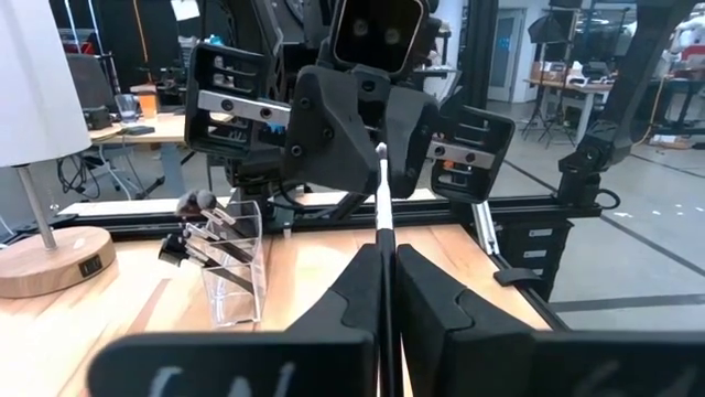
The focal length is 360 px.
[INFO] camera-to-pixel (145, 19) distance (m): 3.52
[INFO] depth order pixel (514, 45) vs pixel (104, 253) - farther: pixel (514, 45)
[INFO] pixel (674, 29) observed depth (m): 0.53
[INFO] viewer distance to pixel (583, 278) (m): 1.89
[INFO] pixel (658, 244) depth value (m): 2.24
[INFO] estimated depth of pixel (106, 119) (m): 1.77
